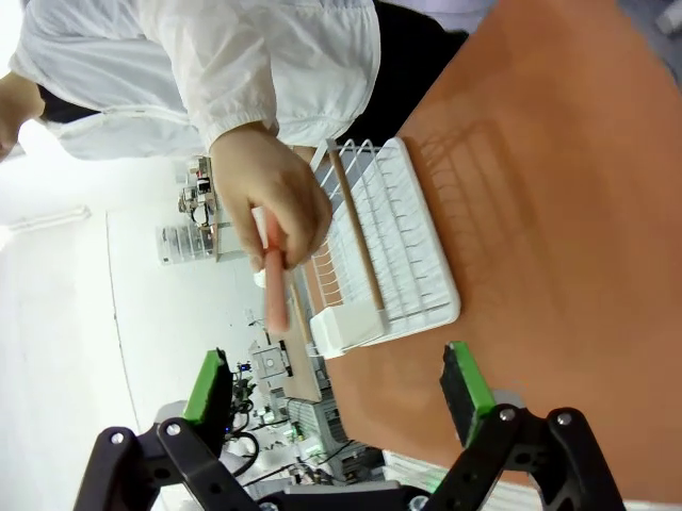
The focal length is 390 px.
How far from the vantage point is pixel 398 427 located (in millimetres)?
820

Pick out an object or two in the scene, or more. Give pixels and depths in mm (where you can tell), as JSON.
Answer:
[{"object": "roller", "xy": [276, 286]}, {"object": "rack", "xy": [399, 245], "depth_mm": 680}, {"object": "table", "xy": [555, 192], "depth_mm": 365}]

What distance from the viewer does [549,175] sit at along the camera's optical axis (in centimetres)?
37.0

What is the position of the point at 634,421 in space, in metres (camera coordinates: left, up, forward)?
(-0.302, -0.164, 0.291)

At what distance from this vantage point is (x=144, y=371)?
14.286 feet

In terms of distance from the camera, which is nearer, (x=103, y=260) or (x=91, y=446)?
(x=91, y=446)

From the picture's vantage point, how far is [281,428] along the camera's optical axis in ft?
9.206

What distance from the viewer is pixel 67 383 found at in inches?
152.62

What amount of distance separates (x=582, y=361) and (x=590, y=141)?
23.4 centimetres

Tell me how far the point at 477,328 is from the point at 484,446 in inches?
18.45

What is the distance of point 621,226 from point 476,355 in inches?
11.78

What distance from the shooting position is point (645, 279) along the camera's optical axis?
10.98 inches

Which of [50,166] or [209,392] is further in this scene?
[50,166]

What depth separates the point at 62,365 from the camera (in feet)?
12.845

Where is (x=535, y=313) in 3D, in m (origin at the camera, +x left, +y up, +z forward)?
(-0.231, -0.061, 0.420)

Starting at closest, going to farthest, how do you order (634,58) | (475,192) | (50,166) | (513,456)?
1. (513,456)
2. (634,58)
3. (475,192)
4. (50,166)

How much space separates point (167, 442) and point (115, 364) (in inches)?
203.51

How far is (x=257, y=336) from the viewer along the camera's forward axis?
5115mm
